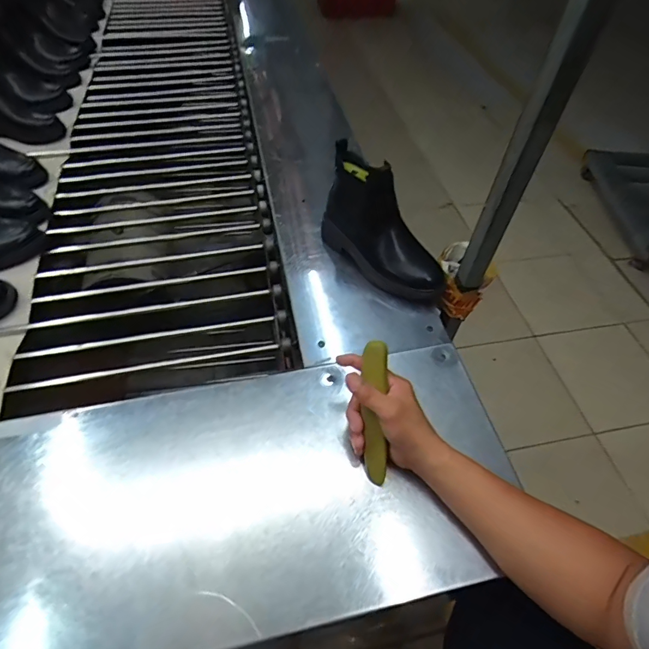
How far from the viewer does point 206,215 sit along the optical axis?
36.01 inches

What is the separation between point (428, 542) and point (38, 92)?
4.373 feet

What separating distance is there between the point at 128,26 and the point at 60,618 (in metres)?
1.800

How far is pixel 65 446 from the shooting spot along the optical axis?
534 mm

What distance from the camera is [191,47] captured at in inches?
54.34

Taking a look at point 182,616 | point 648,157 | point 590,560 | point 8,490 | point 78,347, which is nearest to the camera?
point 590,560

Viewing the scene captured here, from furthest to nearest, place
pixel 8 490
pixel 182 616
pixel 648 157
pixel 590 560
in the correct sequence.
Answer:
pixel 648 157
pixel 8 490
pixel 182 616
pixel 590 560

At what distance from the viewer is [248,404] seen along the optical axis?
576mm

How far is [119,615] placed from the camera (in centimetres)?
43.1

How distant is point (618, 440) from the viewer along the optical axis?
5.040 ft

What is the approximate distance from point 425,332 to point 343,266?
0.600ft

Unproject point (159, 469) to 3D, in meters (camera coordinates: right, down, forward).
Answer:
(-0.204, 0.180, 0.524)

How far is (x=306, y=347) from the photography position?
63.7 centimetres

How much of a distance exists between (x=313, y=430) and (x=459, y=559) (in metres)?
0.222

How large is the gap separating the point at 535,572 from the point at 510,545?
30 millimetres

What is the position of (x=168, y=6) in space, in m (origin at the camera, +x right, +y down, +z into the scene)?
(-0.607, -1.238, 1.648)

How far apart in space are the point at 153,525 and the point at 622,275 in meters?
2.100

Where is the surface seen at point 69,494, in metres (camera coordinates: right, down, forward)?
(-0.303, 0.203, 0.502)

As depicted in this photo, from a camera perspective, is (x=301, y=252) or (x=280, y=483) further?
(x=301, y=252)

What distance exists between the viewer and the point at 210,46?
4.534 ft

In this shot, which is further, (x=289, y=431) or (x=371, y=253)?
(x=371, y=253)

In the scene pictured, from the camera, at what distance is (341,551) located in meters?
0.473

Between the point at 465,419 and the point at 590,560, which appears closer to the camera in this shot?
the point at 590,560
